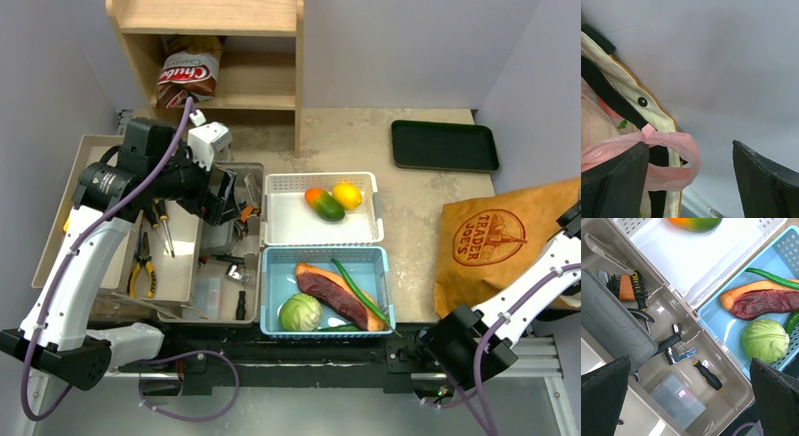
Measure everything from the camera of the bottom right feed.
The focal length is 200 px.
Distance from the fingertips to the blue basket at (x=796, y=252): 42cm.
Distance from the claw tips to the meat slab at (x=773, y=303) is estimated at 36cm.
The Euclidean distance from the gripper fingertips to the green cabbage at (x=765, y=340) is 28cm.
